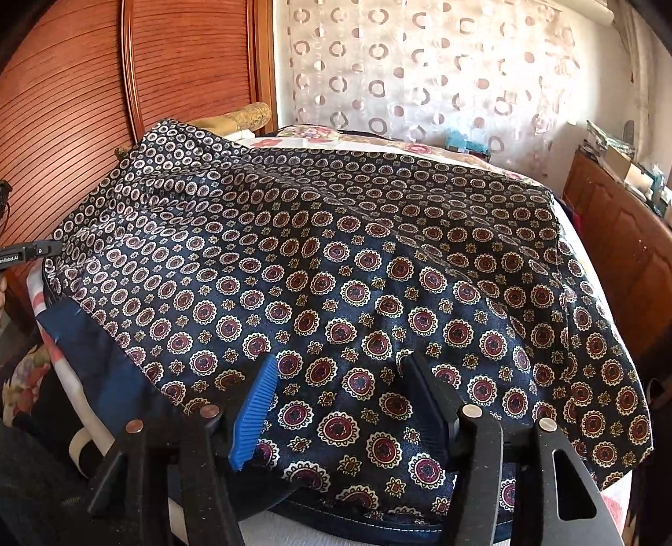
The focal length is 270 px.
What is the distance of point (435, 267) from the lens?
0.16m

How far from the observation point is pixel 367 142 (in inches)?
48.56

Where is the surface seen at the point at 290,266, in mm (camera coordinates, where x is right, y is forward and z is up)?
(-30, 177, 5)

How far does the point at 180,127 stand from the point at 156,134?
1.52 inches

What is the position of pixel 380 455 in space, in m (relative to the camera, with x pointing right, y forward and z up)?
(0.018, 0.089, -0.072)

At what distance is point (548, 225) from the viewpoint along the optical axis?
0.16m

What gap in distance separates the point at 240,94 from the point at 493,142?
161.5cm

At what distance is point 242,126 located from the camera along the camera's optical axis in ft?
1.41

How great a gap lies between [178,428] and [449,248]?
181mm

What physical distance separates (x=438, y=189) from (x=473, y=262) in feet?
0.32

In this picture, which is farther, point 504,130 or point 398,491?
point 504,130

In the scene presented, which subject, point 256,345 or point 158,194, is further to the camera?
point 158,194

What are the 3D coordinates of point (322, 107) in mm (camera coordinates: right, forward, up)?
(-116, 1888, 1335)

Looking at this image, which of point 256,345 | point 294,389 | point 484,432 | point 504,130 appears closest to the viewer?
point 484,432

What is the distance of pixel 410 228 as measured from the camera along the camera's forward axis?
19.3cm

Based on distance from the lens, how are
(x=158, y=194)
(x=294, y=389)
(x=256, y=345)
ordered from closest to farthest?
(x=294, y=389) < (x=256, y=345) < (x=158, y=194)

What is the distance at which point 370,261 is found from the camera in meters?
0.17

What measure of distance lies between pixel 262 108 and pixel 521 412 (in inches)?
22.81

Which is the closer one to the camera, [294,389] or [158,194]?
[294,389]

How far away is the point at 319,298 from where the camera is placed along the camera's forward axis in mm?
154

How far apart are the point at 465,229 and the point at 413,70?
1.92m

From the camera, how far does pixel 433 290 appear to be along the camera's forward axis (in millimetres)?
147

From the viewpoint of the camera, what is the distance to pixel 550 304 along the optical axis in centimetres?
12.1
